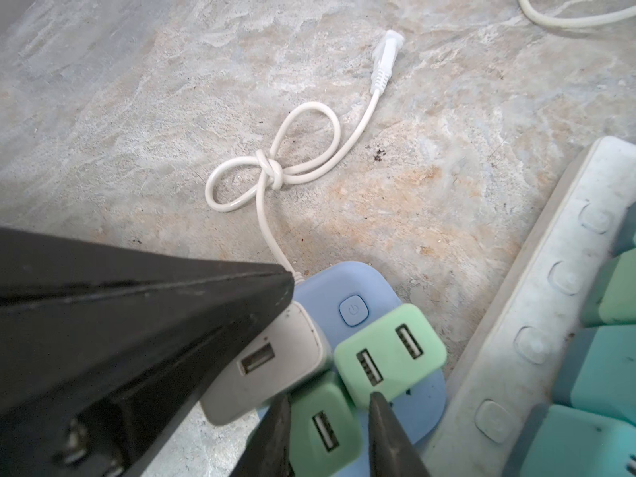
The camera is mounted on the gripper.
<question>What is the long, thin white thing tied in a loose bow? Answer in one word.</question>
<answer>Cable</answer>
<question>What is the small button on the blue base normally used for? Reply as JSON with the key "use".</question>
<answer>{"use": "turning the device on or off"}</answer>
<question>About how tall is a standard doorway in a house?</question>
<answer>About 2 metres</answer>
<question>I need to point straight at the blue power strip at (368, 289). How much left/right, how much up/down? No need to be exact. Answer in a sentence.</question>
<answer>The lateral and vertical move bringing the gripper in line with the blue power strip at (368, 289) is 2 cm right and 1 cm up.</answer>
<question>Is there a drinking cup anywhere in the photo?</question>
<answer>No, there isn't one.</answer>
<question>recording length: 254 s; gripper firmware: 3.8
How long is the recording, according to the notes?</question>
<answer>254 seconds</answer>
